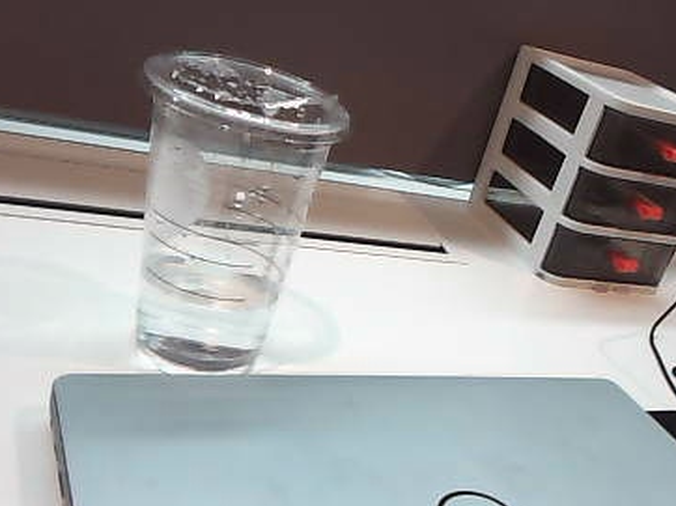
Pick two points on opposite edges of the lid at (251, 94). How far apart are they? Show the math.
Actual size ≈ 9.1 cm
Edge pixels: (145, 69), (348, 118)
Size in the image = sqrt((348 - 145)^2 + (118 - 69)^2) = 209 px
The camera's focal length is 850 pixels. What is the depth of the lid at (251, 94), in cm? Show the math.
Distance = focal length * actual size / size in the image = 850 * 9.1 / 209 = 37.0 cm
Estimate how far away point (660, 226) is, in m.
0.712
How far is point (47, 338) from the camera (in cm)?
42.4
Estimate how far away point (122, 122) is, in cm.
67.0
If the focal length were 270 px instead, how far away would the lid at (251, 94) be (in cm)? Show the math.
Distance = focal length * actual size / size in the image = 270 * 9.1 / 209 = 11.8 cm
